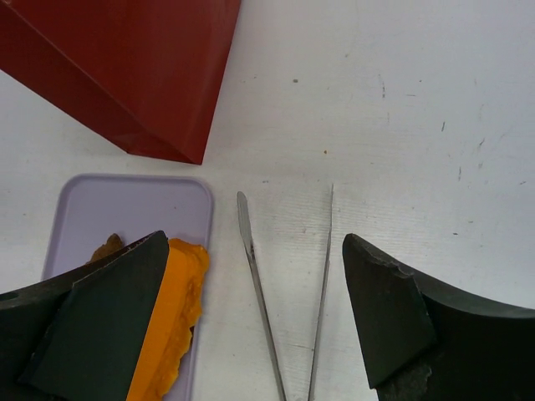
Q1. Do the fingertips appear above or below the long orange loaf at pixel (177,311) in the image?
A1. Above.

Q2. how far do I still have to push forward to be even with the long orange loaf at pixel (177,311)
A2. Approx. 4.9 centimetres.

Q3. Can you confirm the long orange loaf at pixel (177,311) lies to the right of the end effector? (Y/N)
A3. N

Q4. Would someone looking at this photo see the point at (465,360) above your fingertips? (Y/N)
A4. N.

